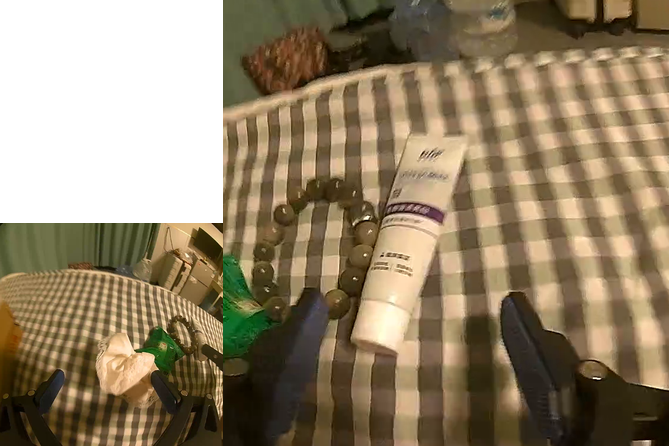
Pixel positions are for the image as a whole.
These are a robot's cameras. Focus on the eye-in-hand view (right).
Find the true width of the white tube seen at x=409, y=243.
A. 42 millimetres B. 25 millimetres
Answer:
B
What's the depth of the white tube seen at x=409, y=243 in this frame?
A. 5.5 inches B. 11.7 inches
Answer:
A
